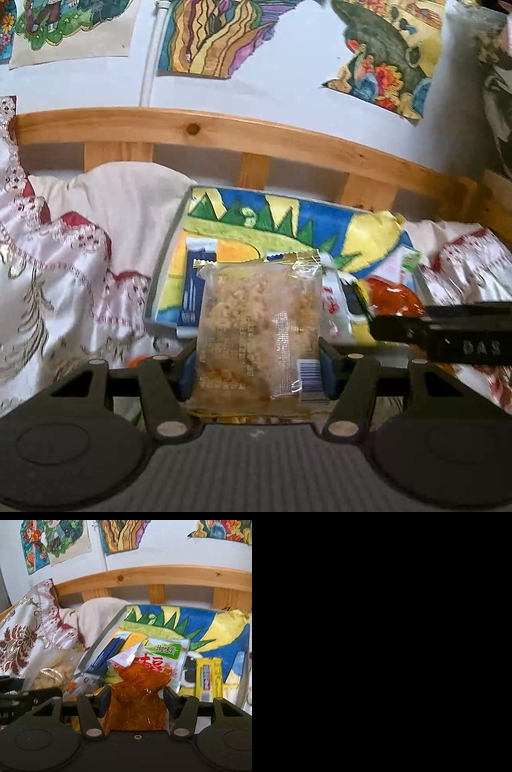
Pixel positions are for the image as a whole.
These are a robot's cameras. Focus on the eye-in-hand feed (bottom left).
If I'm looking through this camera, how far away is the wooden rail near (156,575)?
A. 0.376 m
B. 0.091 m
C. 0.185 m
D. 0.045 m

A. 0.376 m

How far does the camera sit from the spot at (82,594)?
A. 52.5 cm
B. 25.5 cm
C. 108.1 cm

A. 52.5 cm

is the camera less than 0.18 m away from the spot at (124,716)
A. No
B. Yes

B. Yes

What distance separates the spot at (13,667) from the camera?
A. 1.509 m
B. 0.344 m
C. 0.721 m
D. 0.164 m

B. 0.344 m

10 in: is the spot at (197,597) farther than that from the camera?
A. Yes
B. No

A. Yes

